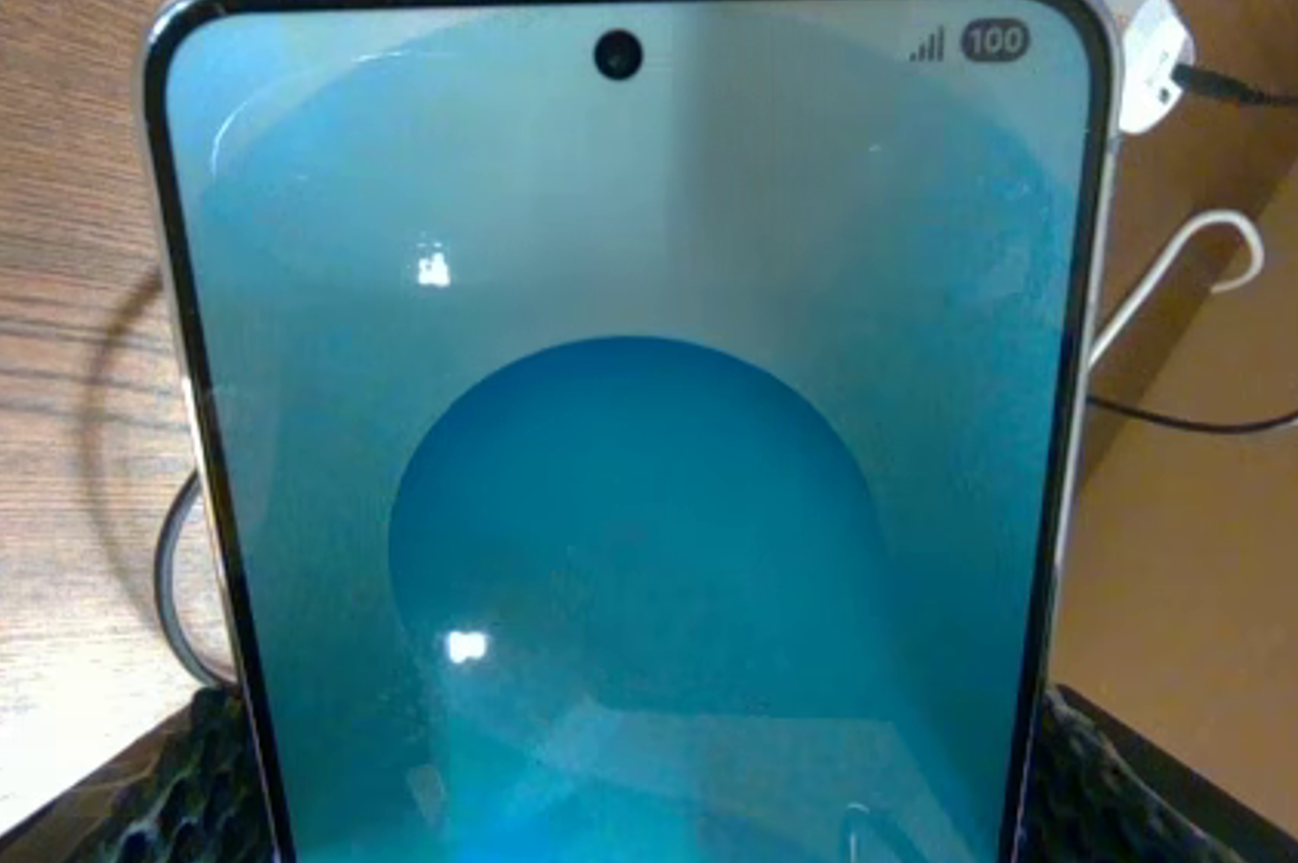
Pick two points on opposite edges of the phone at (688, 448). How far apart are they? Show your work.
Actual span ≈ 7.1 cm
Opposite edges: (198, 448), (1074, 448)
Apparent span = 1074 - 198 = 876 px
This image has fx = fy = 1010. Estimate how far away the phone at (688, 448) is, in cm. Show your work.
Depth = focal length · actual span / apparent span = 1010 · 7.1 / 876 = 8.2 cm
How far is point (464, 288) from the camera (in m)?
0.077
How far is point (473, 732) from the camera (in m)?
0.089
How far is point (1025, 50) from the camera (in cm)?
7.1
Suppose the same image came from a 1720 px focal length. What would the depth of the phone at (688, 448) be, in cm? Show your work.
Depth = focal length · actual span / apparent span = 1720 · 7.1 / 876 = 13.9 cm
